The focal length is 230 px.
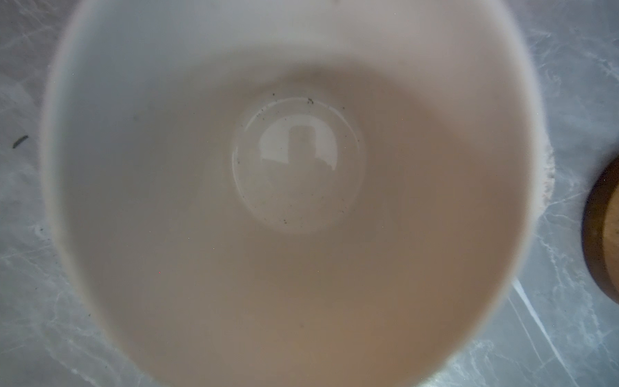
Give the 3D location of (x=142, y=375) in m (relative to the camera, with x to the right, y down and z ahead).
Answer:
(-0.115, 0.116, 0.155)

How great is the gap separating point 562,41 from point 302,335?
0.693 ft

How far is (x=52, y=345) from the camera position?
6.01 inches

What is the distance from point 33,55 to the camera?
0.136 metres

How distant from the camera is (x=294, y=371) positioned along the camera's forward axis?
0.064 meters

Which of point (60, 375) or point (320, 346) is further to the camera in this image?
point (60, 375)

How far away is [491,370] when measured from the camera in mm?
160

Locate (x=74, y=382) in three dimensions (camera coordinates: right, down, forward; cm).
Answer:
(-16.3, 12.3, 15.5)

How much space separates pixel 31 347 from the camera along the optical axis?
0.501ft

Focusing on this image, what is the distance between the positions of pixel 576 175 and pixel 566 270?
0.186 ft

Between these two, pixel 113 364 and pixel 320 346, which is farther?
pixel 113 364

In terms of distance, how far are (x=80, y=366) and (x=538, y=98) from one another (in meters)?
0.340

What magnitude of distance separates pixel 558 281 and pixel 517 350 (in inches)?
1.97

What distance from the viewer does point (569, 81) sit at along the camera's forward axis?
0.145m

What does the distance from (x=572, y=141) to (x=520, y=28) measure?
0.236 feet

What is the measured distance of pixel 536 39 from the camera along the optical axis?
143 mm

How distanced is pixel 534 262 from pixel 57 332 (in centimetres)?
32.0

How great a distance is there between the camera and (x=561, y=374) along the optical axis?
0.529 feet

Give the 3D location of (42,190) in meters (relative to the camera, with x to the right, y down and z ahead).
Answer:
(-0.173, -0.002, 0.144)

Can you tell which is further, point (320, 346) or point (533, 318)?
point (533, 318)

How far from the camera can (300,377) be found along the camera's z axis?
0.071m
